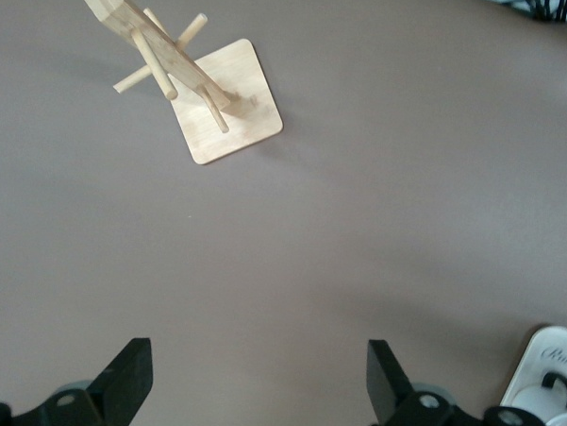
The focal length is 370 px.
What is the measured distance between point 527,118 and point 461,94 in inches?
4.19

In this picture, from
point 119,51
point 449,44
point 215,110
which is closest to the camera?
point 215,110

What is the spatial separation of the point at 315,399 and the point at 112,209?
0.490m

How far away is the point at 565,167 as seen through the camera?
0.565 m

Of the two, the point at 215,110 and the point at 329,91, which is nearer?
the point at 215,110

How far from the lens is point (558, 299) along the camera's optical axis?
0.577 metres

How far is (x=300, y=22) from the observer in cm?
59.5

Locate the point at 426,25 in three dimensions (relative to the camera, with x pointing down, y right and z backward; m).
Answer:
(-0.293, 0.224, -0.574)

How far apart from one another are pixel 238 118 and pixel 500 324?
54.6 cm

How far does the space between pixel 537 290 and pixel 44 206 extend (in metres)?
0.859

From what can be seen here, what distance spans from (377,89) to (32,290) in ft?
2.347

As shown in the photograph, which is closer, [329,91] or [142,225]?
[329,91]

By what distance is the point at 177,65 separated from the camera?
1.319 ft

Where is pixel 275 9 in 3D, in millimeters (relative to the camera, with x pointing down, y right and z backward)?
(-330, -14, -598)

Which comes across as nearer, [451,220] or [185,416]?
[451,220]

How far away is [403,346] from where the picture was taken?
1.993 feet

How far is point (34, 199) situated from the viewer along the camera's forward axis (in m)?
0.664

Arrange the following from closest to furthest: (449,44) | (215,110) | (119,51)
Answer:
1. (215,110)
2. (449,44)
3. (119,51)

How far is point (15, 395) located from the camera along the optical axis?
27.25 inches

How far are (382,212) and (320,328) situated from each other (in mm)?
223

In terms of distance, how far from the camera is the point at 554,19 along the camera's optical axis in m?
0.554

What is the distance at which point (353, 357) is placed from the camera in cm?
61.8

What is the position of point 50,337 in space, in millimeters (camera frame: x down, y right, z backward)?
(235, -440, -677)
